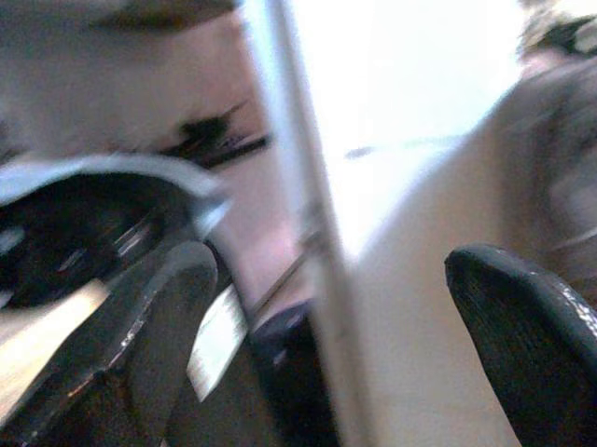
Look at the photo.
### Would the surface at 167,341 be farther from the viewpoint than the surface at 354,268?
a) Yes b) No
b

### Need depth of the surface at 407,31 from the camera.
a) 272 mm b) 590 mm
a

### If you stretched a string from the surface at 382,16 straight to the surface at 88,169, how long would it be?
a) 257 mm b) 379 mm c) 559 mm
a

### Do you think the surface at 382,16 or the surface at 482,304 is closer to the camera?
a) the surface at 382,16 b) the surface at 482,304
b

### I need the actual distance from the surface at 354,268 to the surface at 482,304, not the on-screen one.
a) 131 mm b) 188 mm c) 268 mm
c

### What is the depth value of the surface at 291,97?
a) 657 mm b) 306 mm
b

### Report the depth value at the surface at 88,169.
a) 971 mm b) 546 mm c) 307 mm d) 1728 mm
c

